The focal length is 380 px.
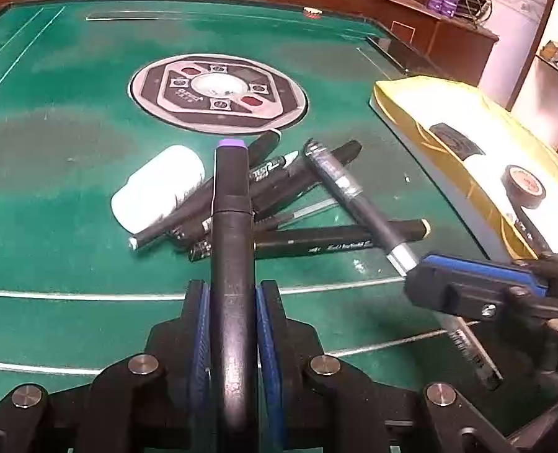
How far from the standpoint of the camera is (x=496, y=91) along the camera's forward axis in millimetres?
1522

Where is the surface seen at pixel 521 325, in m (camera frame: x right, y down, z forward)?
(0.078, 0.033, 0.101)

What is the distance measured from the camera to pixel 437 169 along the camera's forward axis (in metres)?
0.337

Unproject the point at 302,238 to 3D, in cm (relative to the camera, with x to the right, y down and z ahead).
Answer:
(1.5, 0.8, 24.1)

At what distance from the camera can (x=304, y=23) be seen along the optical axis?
2.131ft

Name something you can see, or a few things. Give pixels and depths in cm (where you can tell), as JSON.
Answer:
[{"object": "purple cap", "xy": [233, 178], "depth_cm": 14.2}, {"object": "white bottle", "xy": [160, 188], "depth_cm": 22.1}, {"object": "clear gel pen", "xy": [358, 197]}, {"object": "yellow tray", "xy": [482, 148]}]

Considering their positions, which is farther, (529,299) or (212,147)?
(212,147)

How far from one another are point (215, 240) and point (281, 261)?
11.7 cm

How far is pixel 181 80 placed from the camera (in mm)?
388

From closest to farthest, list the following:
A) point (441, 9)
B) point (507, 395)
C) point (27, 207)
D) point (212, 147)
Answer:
point (507, 395), point (27, 207), point (212, 147), point (441, 9)

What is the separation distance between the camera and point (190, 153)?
0.244 meters

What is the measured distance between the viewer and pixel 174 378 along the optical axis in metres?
0.079

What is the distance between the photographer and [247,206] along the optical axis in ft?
0.449

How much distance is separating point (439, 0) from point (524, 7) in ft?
1.427

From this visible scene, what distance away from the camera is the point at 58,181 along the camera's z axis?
0.246 m

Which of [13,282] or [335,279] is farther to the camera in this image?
[335,279]

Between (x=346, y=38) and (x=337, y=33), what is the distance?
30 millimetres

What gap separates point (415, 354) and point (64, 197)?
255mm
